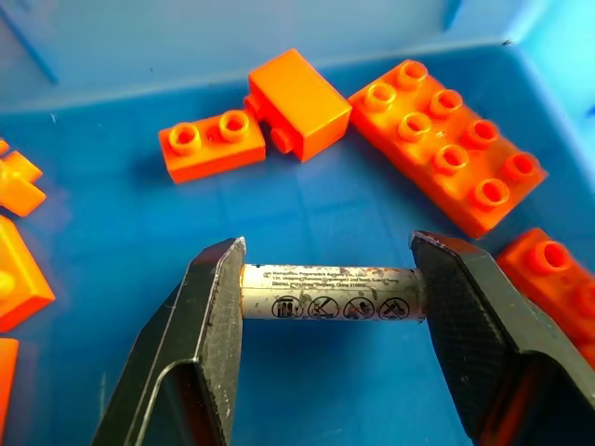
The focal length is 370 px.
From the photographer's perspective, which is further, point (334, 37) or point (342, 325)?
point (334, 37)

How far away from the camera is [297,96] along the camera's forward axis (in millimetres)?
110

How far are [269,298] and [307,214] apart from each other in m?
0.031

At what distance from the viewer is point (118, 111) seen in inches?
4.74

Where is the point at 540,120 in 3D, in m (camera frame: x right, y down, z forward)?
(0.086, -0.036, 0.127)

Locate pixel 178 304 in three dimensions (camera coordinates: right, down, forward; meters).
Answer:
(-0.021, 0.015, 0.068)

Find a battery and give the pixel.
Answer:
[333,295]

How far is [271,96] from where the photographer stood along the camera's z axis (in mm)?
109

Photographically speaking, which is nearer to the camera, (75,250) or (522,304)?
(522,304)

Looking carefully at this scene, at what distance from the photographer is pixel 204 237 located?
10.7 cm

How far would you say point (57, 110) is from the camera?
4.68 inches

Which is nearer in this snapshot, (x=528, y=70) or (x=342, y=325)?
(x=342, y=325)

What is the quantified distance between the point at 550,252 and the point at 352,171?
0.197ft

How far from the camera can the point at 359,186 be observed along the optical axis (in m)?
0.115

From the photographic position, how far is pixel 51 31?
0.100 meters

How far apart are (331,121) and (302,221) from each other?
0.031 meters

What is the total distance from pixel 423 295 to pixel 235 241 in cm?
5.1

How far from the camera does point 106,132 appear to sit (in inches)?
4.65
